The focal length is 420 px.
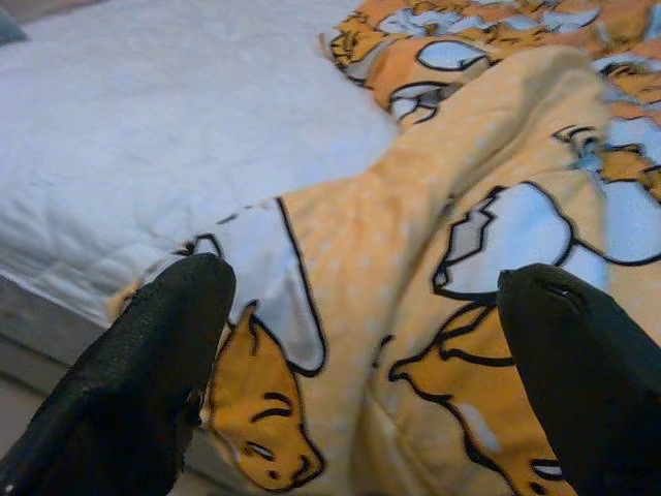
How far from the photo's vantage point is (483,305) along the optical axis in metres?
0.291

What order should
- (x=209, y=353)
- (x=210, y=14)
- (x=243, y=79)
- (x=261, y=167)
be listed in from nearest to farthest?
(x=209, y=353) < (x=261, y=167) < (x=243, y=79) < (x=210, y=14)

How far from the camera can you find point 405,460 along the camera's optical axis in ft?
1.062

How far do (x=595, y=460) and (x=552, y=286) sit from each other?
0.099 feet

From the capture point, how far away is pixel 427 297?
0.314 m

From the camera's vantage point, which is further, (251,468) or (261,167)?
(261,167)

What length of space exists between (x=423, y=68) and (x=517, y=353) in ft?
1.563

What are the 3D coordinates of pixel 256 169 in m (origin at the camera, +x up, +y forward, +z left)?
(0.090, 0.473, 0.086)

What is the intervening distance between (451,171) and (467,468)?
0.225 metres

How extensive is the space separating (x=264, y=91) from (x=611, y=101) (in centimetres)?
46.9

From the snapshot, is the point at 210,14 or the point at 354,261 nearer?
the point at 354,261

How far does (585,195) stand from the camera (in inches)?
13.12

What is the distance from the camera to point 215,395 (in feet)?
1.196

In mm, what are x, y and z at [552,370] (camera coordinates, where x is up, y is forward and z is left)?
(-23, 80, -41)

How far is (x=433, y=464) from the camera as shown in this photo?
1.018ft

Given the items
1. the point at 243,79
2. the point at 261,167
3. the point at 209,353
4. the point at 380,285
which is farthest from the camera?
the point at 243,79

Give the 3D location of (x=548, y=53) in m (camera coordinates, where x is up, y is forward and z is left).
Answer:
(0.209, 0.445, -0.227)

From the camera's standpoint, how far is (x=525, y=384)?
0.294ft

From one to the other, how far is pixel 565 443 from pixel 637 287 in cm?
30.2

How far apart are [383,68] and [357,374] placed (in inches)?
16.86

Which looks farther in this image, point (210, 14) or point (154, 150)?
point (210, 14)

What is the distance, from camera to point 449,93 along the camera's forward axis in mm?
474

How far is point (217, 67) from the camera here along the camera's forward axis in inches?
28.34
